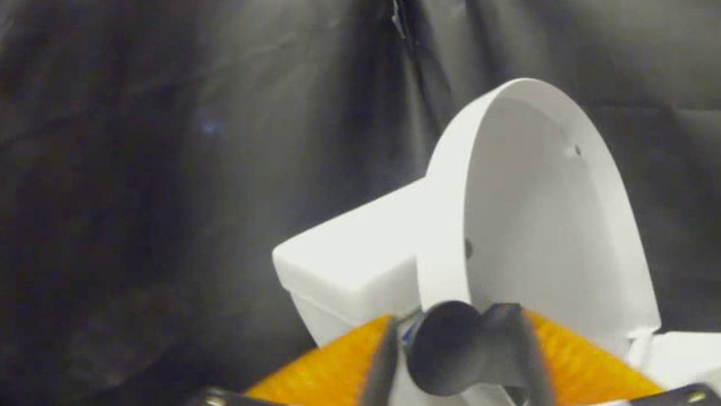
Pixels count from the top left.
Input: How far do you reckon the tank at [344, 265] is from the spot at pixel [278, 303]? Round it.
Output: 0.38 m
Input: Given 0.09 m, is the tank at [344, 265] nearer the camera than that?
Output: no
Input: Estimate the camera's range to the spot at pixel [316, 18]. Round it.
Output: 0.52 m
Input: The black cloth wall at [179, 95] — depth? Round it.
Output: 0.47 m
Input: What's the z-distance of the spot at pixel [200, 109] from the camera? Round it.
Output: 0.49 m
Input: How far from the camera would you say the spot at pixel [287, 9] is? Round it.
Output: 0.50 m
